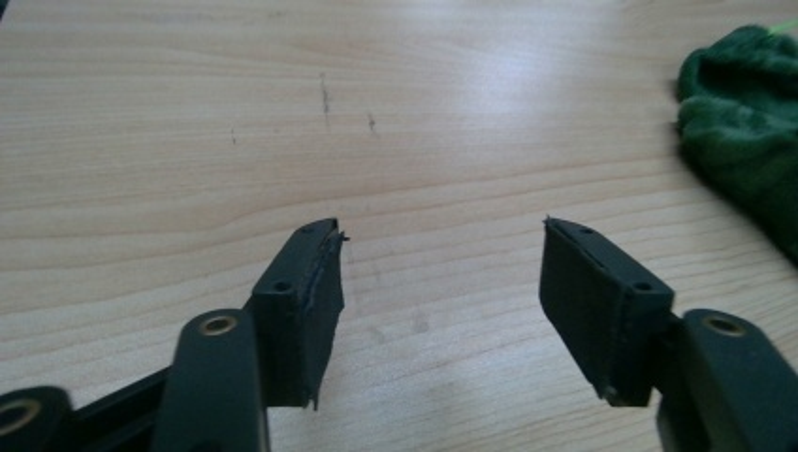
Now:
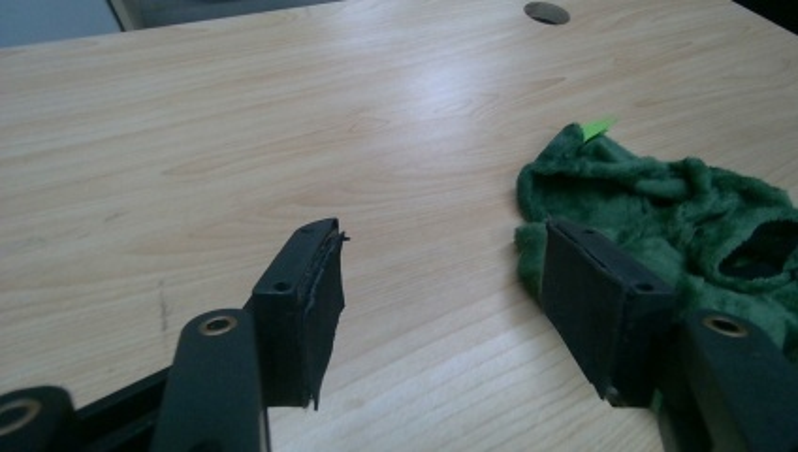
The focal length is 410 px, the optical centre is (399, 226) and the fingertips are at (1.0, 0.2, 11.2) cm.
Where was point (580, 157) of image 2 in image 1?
[762, 49]
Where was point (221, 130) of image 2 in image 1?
out of view
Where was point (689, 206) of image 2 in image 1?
out of view
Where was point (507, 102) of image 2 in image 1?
[665, 8]
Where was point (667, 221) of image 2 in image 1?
out of view
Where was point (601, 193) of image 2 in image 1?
[773, 93]
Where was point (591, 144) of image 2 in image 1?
[777, 37]
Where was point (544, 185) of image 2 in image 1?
[707, 79]
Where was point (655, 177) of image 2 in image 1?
out of view
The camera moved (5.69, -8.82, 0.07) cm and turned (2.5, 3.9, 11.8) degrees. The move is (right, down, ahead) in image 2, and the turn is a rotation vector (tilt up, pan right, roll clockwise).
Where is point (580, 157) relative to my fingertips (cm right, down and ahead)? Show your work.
In image 1: (762, 49)
Lens distortion: small
With the camera's turn undone = (762, 49) rotated by (-2.5, -3.9, -11.8) degrees = (671, 16)
Shift in y = 16 - 157 = -141 px
Pixels from centre = 16 - 226 = -210 px
Depth = (focal length * move down - pixels from centre * move ahead) / shift = (410 * (-8.82) - (-210) * 0.07) / (-141) = (-3616.2 - (-14.7)) / (-141) = -3601.5 / (-141) = 25.5 cm
Right of the camera = (x - centre x) * depth / focal length = (580 - 399) * 25.5 / 410 = 11.3 cm
Down from the camera = (y - centre y) * depth / focal length = (157 - 226) * 25.5 / 410 = -4.3 cm
Offset = (right, down, depth) - fingertips = (11.3, -4.3, 25.5) - (1.0, 0.2, 11.2) = (10.3, -4.5, 14.3) cm
Between the fingers? no
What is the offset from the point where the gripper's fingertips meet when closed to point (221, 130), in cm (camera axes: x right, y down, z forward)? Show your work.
In image 1: out of view, so can't triangulate
Depth by eye ~ 28.3 cm
Right of the camera = (x - centre x) * depth / focal length = (221 - 399) * 28.3 / 410 = -12.3 cm
Down from the camera = (y - centre y) * depth / focal length = (130 - 226) * 28.3 / 410 = -6.6 cm
Offset = (right, down, depth) - fingertips = (-12.3, -6.6, 28.3) - (1.0, 0.2, 11.2) = (-13.3, -6.8, 17.1) cm
Between the fingers? no
